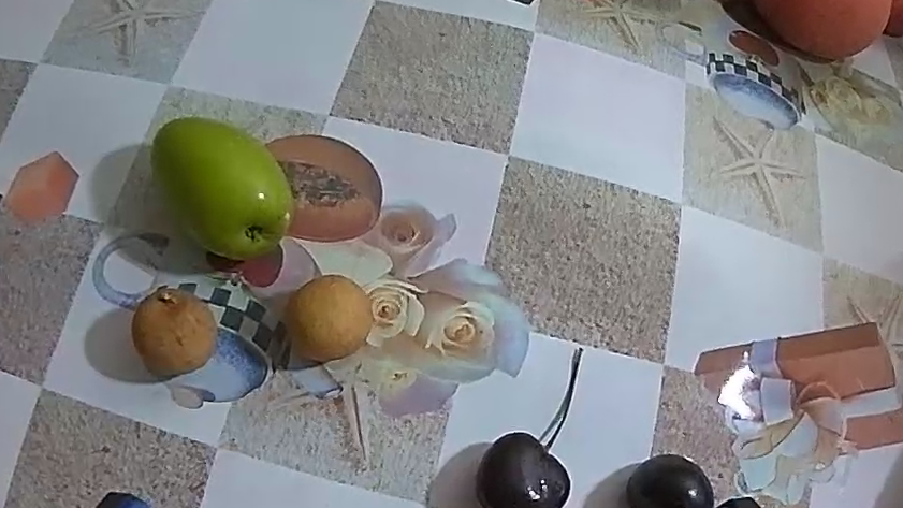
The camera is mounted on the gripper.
the green fruit near (230, 196) physical width (inches) = 1.3
the green fruit near (230, 196) depth (inches) = 7.4
